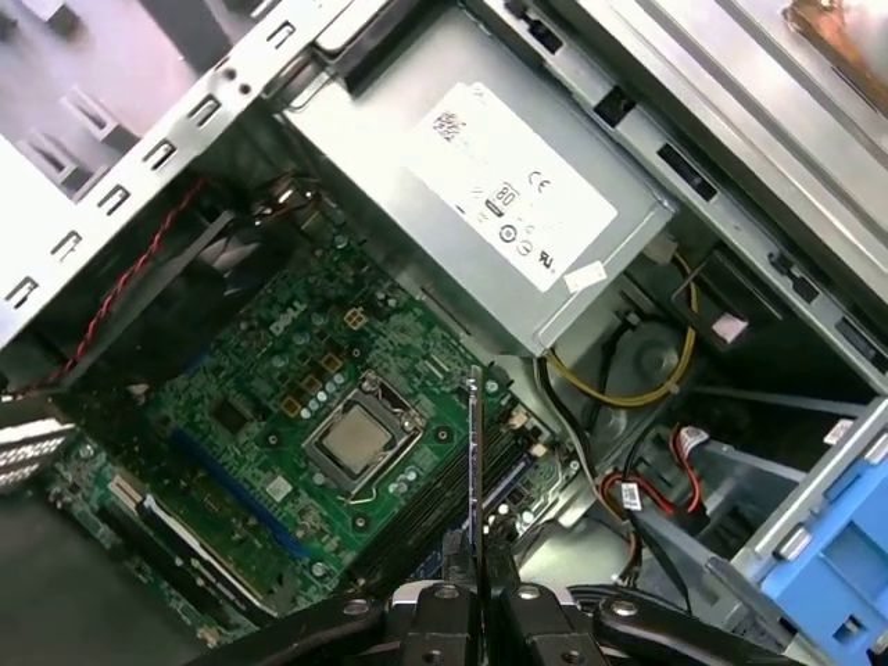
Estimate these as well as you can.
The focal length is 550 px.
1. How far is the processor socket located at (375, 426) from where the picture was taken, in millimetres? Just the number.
339
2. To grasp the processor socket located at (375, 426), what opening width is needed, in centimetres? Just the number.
6.6
